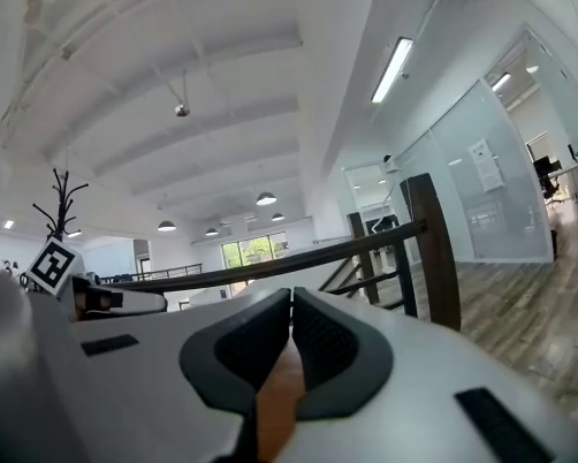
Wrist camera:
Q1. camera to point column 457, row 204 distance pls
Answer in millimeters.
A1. 2186 mm

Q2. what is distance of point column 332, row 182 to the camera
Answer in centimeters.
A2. 337.7 cm

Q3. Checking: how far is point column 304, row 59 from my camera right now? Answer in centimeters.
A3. 166.2 cm

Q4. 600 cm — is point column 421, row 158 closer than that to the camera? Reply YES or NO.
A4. YES

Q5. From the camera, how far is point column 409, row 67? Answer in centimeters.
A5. 166.5 cm

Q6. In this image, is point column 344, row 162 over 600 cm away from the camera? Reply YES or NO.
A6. NO

